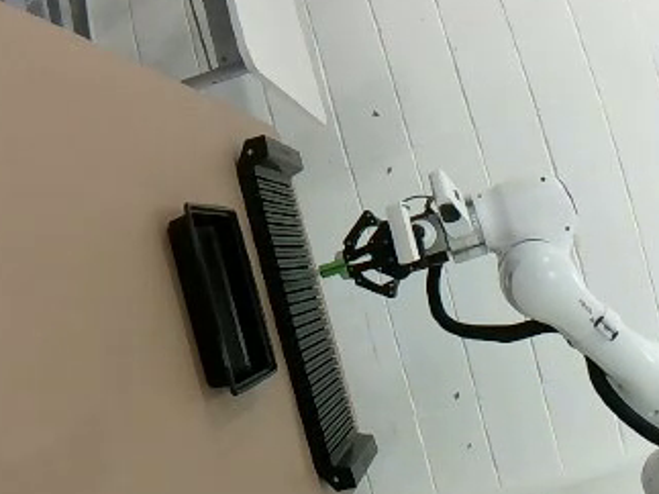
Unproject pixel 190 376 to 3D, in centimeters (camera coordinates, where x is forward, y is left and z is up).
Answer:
(66.1, 12.8, -11.7)

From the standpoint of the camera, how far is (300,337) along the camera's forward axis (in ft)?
3.156

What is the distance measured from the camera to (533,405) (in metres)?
2.016

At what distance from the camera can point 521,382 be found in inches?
79.75

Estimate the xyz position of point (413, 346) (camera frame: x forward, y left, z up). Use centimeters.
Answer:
(209.8, -24.0, -28.3)

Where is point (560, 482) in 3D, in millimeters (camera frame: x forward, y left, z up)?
(1979, -663, -673)

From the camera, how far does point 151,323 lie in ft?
2.026

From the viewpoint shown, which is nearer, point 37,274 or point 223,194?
point 37,274

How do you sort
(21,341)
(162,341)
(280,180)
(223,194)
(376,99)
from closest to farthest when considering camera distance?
(21,341)
(162,341)
(223,194)
(280,180)
(376,99)

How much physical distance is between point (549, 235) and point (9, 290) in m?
0.686

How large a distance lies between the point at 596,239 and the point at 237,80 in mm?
1101

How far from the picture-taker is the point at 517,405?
2.026m

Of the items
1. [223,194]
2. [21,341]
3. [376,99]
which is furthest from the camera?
[376,99]

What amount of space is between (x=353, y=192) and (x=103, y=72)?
1561mm

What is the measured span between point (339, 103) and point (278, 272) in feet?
4.385

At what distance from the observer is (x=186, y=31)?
228.5cm

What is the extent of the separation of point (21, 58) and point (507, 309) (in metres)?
1.731

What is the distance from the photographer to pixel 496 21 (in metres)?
2.091

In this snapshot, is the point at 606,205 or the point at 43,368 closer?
the point at 43,368

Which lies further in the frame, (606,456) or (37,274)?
(606,456)

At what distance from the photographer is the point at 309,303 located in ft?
3.400

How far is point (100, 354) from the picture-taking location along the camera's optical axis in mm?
526

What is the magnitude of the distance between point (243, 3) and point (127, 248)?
801mm
